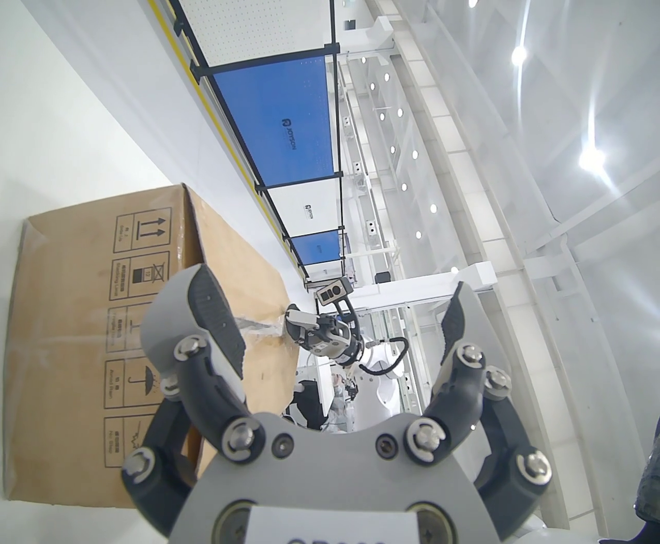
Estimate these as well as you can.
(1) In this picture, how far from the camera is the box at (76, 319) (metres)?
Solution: 0.172 m
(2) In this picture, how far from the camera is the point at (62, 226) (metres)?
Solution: 0.194 m
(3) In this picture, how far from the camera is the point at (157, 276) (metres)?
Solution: 0.178 m
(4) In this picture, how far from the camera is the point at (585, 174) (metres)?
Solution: 3.337 m
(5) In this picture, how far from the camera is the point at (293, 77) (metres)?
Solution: 2.086 m
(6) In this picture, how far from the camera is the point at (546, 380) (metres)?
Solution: 4.213 m
